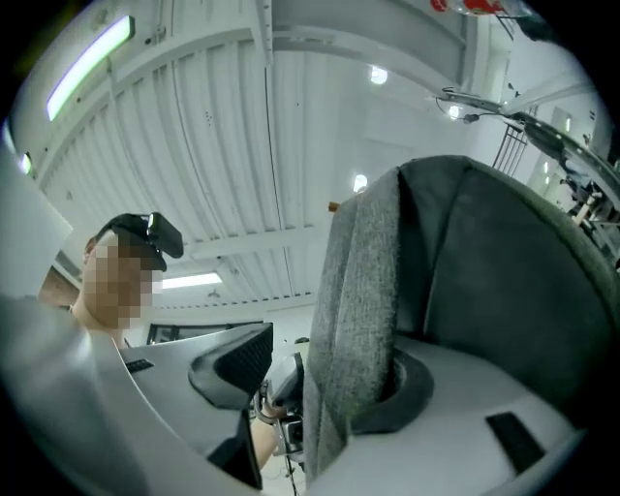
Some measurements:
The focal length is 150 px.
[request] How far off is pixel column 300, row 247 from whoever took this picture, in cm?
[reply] Maybe 220 cm.
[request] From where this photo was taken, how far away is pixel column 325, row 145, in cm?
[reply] 120 cm or so.
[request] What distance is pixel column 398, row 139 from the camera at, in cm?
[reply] Somewhere near 153 cm.
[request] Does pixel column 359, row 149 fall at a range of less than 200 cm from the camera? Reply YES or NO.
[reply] YES
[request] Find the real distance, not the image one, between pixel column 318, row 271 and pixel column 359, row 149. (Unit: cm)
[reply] About 213 cm apart.
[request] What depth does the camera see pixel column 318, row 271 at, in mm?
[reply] Somewhere near 2770 mm.
